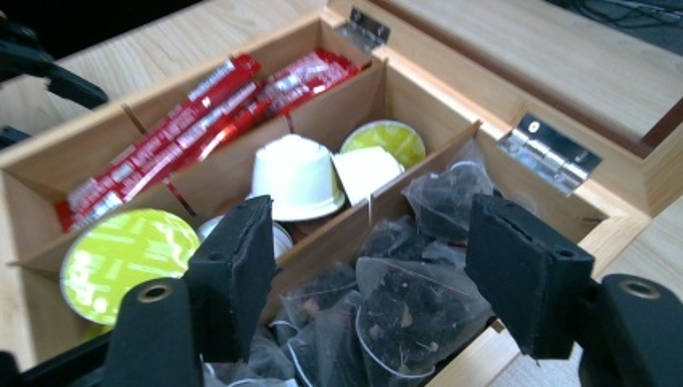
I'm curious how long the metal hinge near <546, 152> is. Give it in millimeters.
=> 37 mm.
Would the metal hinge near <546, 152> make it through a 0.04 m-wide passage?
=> Yes.
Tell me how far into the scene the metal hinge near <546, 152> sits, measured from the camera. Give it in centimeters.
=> 16 cm.
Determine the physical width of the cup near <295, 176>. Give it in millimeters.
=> 45 mm.
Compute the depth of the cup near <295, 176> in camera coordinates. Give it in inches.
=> 7 in.
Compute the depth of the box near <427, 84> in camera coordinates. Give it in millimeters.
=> 192 mm.
